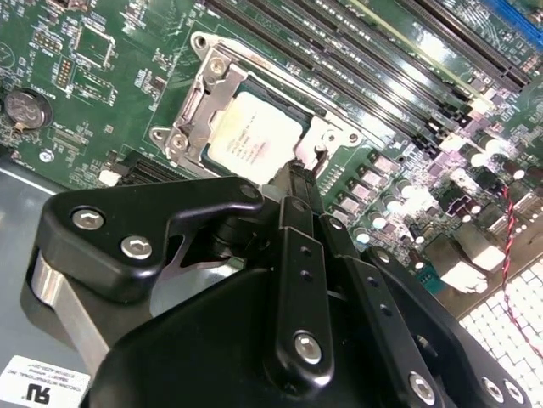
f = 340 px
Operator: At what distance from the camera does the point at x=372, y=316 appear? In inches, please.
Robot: 3.2 inches
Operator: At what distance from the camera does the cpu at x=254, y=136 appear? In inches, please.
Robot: 7.0 inches
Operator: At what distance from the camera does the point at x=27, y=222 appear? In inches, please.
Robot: 7.1 inches
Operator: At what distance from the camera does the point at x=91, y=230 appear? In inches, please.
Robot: 2.8 inches
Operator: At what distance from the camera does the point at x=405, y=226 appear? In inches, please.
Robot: 8.6 inches
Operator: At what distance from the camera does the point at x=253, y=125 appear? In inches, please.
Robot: 6.9 inches
